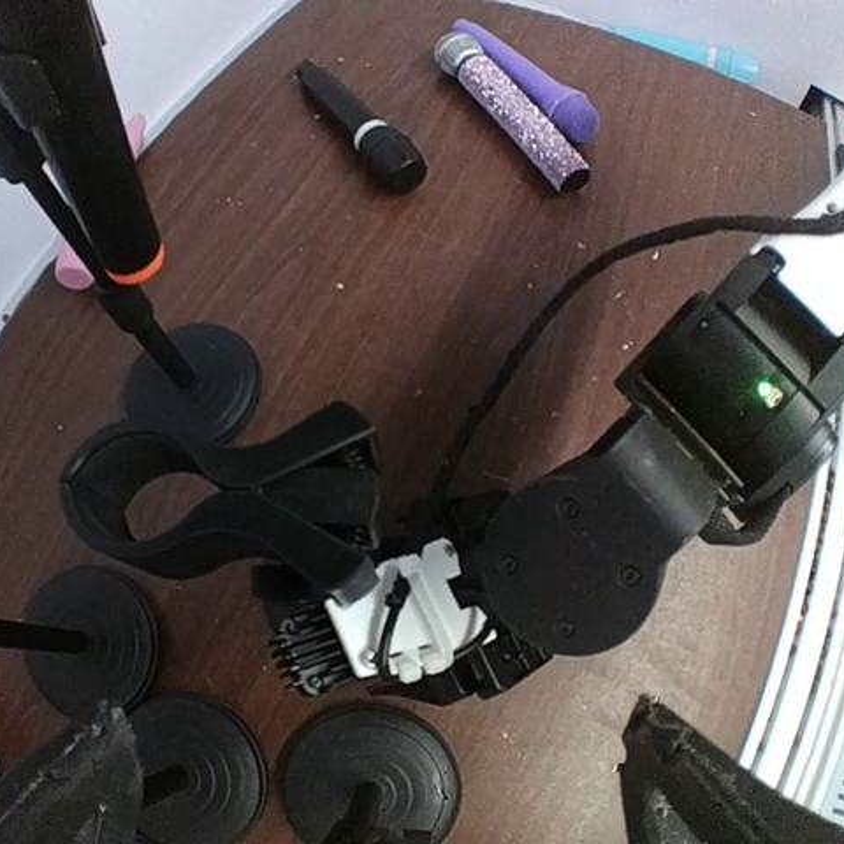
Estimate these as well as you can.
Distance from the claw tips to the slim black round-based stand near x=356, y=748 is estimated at 26.9 cm.
